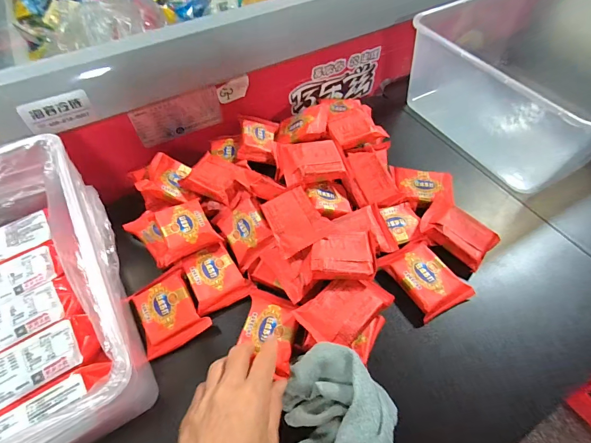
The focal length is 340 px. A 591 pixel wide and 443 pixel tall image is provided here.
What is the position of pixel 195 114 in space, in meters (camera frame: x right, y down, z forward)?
(-0.149, -0.160, 0.499)

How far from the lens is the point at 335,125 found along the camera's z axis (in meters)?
0.483

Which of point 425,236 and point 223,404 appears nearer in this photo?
point 223,404

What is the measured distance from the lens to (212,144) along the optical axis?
0.525 metres

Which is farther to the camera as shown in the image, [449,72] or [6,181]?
[449,72]

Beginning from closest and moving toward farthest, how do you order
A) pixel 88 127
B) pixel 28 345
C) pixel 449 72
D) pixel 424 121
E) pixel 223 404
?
1. pixel 223 404
2. pixel 28 345
3. pixel 88 127
4. pixel 449 72
5. pixel 424 121

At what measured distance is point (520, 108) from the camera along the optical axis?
40.2 centimetres

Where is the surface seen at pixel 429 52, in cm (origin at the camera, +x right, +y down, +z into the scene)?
(19.8, -25.0, 49.7)

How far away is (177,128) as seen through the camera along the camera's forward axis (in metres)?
0.504

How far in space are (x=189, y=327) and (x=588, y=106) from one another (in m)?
0.935

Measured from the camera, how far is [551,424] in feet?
3.100

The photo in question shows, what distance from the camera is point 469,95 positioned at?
0.474 meters

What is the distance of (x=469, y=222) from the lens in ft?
1.384

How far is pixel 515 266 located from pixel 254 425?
14.41 inches

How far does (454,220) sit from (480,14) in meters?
0.449

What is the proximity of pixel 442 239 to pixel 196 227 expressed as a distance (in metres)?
0.305

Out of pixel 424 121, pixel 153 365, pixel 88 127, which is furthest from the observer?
pixel 424 121

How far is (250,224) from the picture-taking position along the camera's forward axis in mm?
416

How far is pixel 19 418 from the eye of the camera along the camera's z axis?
0.882ft

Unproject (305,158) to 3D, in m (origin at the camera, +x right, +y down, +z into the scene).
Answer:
(0.014, -0.083, 0.443)

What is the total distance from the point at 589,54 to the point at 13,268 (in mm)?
1087

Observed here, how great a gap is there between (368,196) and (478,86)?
20.8 cm

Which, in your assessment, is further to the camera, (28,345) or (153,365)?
(153,365)
